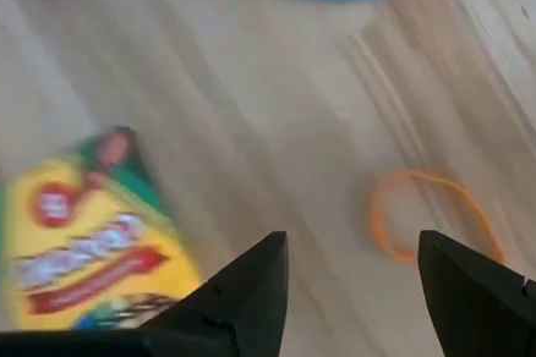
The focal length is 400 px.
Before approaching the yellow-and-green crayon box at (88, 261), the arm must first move 106 mm left and 32 mm down.
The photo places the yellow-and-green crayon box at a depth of 158 mm.
